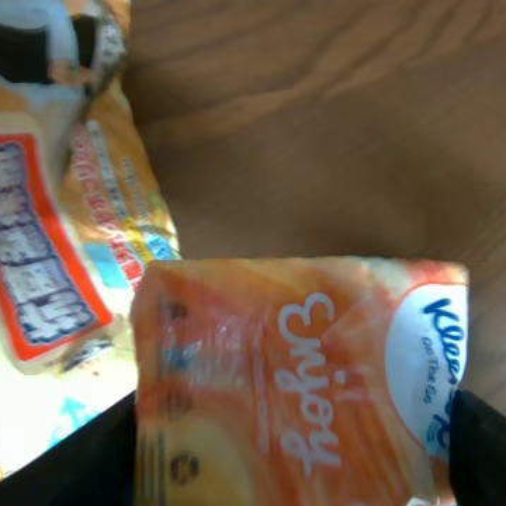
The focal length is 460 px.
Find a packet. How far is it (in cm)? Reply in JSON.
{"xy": [301, 352], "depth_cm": 8.3}
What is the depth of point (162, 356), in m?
0.08
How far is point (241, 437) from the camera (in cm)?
8.1
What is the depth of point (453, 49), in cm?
33.4
